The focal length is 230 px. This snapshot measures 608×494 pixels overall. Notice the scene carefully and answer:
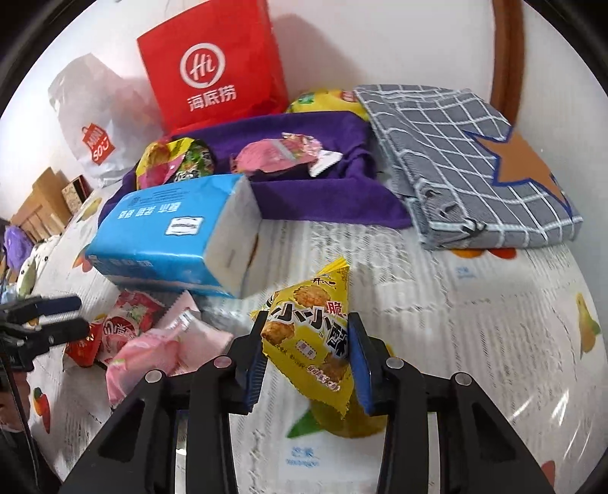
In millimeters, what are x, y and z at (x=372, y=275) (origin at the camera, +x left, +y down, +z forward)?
(-47, 12, 164)

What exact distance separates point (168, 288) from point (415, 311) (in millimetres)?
185

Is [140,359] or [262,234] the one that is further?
[262,234]

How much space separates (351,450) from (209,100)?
46.3cm

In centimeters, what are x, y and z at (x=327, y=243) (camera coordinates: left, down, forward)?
(-1.6, -1.2, 18.8)

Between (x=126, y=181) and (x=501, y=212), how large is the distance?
466 millimetres

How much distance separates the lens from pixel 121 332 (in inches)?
5.31

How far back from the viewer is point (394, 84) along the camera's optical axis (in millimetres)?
309

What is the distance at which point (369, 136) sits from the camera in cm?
27.1

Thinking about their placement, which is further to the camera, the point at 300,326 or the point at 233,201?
the point at 233,201

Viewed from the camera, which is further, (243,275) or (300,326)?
(243,275)

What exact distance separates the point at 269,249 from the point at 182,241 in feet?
0.255

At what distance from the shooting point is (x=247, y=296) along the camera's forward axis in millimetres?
167

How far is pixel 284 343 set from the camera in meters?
0.089

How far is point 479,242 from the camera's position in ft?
0.492

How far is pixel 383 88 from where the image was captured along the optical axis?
12.13 inches

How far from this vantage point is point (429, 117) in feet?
0.903

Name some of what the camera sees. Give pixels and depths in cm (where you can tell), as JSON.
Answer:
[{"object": "purple fabric bin", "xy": [304, 197], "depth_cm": 19.0}, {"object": "yellow pyramid-shaped snack packet", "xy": [308, 330], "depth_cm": 9.4}, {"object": "white plastic bag", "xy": [95, 125]}, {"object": "folded grey checked cloth", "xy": [475, 159], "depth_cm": 21.6}, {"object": "white ribbed tablecloth", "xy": [437, 304], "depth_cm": 14.3}, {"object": "red paper bag", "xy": [213, 72], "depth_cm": 26.0}]
